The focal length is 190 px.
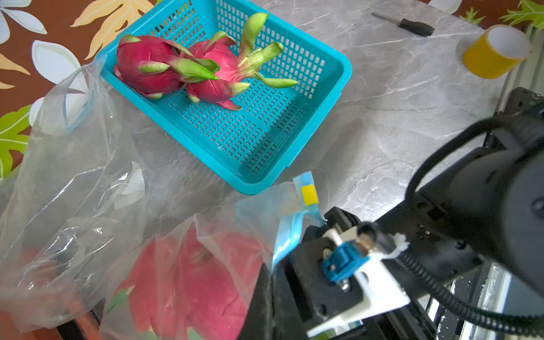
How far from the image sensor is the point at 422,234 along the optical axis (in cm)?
12.9

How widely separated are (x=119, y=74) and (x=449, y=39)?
2.320ft

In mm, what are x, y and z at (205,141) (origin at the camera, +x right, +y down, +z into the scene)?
(-128, -50, 374)

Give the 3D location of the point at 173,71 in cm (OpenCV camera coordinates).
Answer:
(-14.9, -13.9, 29.1)

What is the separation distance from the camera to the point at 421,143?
1.235 ft

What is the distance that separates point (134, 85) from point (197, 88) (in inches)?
3.64

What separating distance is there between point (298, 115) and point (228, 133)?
146 mm

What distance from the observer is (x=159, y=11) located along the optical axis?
34.1cm

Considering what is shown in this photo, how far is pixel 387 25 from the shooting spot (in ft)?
1.555

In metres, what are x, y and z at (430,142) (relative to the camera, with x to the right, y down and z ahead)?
(0.316, -0.048, 0.377)

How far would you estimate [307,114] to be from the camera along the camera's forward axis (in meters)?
0.389

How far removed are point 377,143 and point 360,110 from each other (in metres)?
0.074

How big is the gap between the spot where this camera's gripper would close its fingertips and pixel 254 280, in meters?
0.068

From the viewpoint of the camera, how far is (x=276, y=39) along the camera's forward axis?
1.162 feet

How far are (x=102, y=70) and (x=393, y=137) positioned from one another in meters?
0.523

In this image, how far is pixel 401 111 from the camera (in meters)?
0.399

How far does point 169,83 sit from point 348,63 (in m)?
0.289

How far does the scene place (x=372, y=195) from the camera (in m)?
0.345

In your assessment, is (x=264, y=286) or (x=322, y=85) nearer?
(x=264, y=286)

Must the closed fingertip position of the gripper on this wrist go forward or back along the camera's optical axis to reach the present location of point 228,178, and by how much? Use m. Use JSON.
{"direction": "forward", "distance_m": 0.152}

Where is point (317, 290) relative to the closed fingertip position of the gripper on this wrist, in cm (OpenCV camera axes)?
(2.3, 0.8, 0.2)

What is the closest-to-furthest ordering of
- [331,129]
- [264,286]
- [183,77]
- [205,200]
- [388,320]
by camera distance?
[264,286] < [388,320] < [183,77] < [205,200] < [331,129]

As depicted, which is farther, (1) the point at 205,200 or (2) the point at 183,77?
(1) the point at 205,200

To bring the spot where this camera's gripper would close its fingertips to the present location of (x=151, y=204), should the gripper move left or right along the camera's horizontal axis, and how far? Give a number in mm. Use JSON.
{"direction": "left", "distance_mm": 215}

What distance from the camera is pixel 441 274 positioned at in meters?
0.125

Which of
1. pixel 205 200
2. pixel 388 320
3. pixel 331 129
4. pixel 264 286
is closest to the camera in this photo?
pixel 264 286
